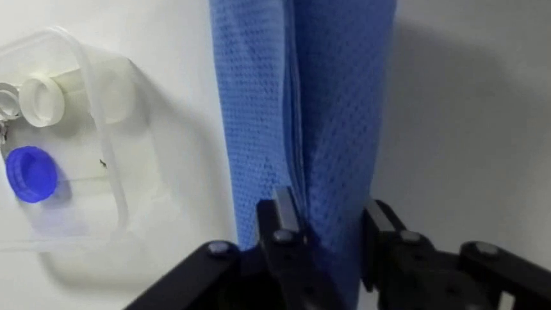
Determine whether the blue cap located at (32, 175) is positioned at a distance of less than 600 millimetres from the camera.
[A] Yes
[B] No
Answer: A
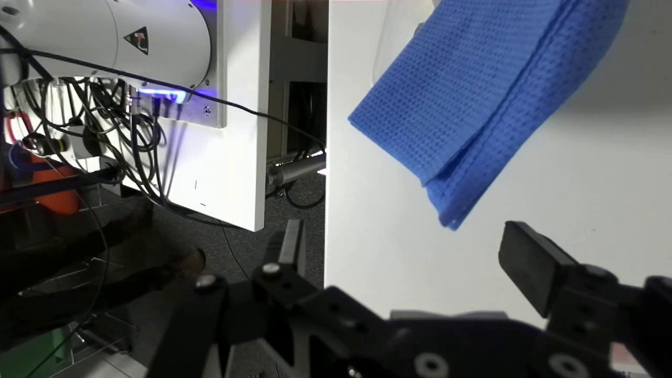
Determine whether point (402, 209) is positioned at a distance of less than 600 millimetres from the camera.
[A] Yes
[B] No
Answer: A
